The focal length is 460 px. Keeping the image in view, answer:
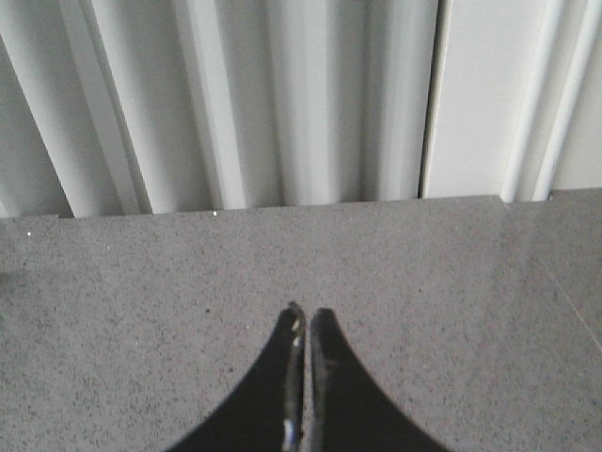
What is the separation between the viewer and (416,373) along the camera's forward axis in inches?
18.13

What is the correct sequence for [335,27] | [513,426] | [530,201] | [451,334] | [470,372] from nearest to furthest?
[513,426] < [470,372] < [451,334] < [335,27] < [530,201]

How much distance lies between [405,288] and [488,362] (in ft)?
0.407

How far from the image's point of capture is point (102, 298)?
0.573 m

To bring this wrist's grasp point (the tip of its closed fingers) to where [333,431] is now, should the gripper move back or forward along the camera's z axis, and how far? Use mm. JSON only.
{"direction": "back", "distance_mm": 51}

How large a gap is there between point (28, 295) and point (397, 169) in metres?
0.525

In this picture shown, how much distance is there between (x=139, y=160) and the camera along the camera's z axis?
69.0 centimetres

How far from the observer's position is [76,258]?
0.641 m

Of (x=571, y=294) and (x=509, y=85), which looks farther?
(x=509, y=85)

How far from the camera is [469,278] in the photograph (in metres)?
0.562

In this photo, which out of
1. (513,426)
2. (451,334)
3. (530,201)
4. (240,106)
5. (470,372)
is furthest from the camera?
(530,201)

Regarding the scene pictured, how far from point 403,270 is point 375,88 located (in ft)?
0.823

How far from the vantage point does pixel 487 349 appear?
1.564 feet

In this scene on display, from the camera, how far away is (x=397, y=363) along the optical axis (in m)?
0.471

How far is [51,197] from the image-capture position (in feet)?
2.400

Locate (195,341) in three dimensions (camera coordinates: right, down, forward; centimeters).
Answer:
(-12.1, 13.8, 51.0)

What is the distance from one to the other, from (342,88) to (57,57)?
380mm

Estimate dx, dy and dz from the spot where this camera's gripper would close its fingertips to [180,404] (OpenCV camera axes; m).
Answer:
(-0.121, 0.150, 0.331)

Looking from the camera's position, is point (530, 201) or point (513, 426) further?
point (530, 201)

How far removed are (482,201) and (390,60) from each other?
0.833 ft

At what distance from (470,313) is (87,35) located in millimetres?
576

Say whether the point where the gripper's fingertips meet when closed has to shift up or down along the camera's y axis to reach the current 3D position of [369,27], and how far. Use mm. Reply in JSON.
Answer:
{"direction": "up", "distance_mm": 273}

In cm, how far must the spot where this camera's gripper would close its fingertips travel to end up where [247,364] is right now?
38.8

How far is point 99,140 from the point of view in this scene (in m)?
0.681

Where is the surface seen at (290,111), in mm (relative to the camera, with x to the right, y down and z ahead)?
(-20, -149, 655)

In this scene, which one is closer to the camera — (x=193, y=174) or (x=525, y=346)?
(x=525, y=346)

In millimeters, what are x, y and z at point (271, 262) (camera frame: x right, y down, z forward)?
(-44, 61, 611)
